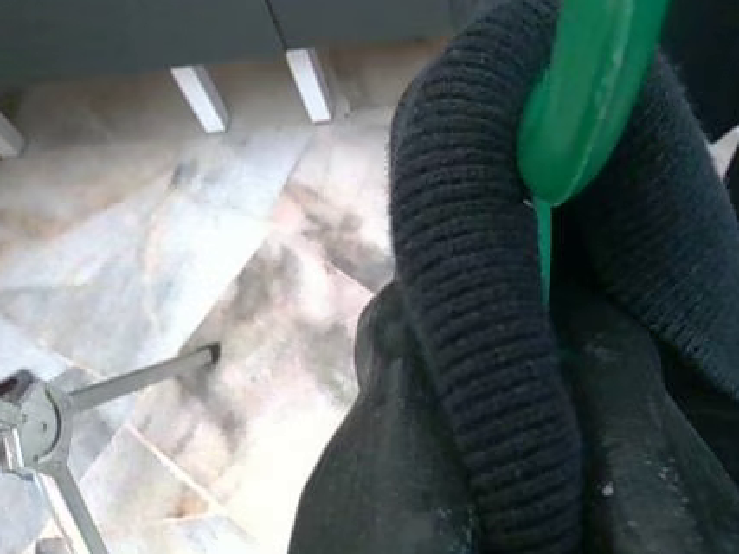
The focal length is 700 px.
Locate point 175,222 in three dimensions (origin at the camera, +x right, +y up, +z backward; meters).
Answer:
(-0.302, 0.085, -1.116)

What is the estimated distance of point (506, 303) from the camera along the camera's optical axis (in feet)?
0.200

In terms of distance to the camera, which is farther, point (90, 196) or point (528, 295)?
point (90, 196)

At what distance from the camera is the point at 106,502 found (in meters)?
0.870

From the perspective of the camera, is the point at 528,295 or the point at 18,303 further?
the point at 18,303

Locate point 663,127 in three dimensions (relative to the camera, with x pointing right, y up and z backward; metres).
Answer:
(0.032, 0.016, -0.072)

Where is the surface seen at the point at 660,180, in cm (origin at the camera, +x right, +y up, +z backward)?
(3.2, 1.1, -7.5)

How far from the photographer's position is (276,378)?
0.913 metres

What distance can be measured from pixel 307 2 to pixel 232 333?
1.459 ft

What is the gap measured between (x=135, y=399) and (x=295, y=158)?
1.464 ft

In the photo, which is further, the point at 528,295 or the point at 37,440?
the point at 37,440

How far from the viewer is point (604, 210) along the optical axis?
7.7cm

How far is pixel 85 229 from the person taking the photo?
1.151 metres

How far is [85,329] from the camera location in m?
1.032

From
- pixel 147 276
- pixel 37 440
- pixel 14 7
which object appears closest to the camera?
pixel 37 440

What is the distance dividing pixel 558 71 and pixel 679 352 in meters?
0.044

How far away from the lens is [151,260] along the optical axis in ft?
3.541

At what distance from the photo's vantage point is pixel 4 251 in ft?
3.820

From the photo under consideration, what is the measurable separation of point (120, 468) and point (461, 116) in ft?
3.033

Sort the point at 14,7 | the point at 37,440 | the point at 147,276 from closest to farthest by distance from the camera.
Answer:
the point at 37,440, the point at 14,7, the point at 147,276

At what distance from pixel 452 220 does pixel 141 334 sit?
999mm

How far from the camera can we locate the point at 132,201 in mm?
1164

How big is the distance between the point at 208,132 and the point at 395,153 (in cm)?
120.8
